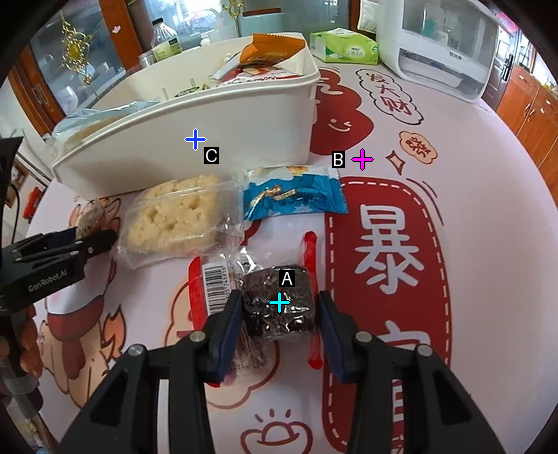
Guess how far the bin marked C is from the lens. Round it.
Depth: 5 in.
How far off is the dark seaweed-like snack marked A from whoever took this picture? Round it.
Around 4 in.
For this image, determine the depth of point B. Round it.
Maybe 7 in.
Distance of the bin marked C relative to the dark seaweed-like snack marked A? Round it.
It's about 5 in.
